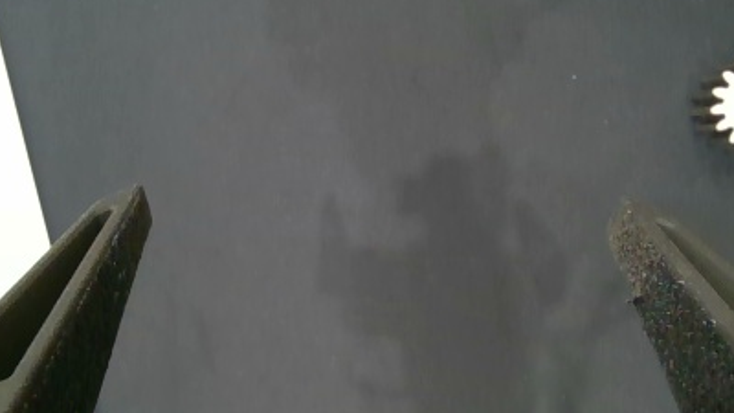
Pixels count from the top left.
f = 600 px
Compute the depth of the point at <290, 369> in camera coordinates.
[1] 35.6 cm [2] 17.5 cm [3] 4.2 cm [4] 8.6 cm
[1] 35.6 cm
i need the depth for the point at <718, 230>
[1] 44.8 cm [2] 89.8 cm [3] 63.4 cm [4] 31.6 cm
[4] 31.6 cm
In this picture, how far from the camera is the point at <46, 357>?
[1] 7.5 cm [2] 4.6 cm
[1] 7.5 cm
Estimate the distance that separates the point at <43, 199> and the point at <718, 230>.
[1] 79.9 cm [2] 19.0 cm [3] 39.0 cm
[3] 39.0 cm
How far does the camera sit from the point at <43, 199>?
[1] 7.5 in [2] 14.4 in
[2] 14.4 in
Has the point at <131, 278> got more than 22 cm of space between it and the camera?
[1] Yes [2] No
[2] No
